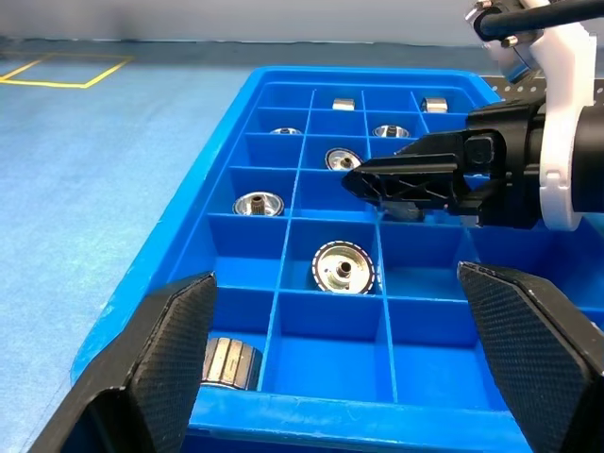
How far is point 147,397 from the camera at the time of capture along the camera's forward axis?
0.06 m

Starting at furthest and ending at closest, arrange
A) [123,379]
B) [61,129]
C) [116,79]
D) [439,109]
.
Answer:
[116,79], [61,129], [439,109], [123,379]

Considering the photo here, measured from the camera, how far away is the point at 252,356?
0.572ft

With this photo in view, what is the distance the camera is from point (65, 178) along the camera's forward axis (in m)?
0.38

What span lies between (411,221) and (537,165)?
8.1 centimetres

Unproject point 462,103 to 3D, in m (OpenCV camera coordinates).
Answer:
(0.150, -0.117, 0.344)

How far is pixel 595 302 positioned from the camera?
0.17 metres

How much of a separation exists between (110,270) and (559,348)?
0.28 m

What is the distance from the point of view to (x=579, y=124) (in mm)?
148

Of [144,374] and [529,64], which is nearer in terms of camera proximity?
[144,374]

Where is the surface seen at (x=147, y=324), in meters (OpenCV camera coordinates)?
(-0.029, 0.018, 0.070)

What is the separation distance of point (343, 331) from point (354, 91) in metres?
0.26

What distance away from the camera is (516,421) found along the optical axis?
0.08 metres

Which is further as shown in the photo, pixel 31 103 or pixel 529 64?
pixel 31 103

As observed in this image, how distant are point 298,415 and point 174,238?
0.11 m

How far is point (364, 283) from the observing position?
20.8 centimetres

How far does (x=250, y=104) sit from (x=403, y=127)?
0.447 feet

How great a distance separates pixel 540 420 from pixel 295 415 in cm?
7.2

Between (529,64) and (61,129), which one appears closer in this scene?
(529,64)

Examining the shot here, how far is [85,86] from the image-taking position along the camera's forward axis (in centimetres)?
58.3

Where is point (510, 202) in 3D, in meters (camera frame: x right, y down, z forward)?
(0.099, -0.013, 0.176)

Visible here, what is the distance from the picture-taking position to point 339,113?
325 mm

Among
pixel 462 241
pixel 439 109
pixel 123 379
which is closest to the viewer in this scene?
pixel 123 379
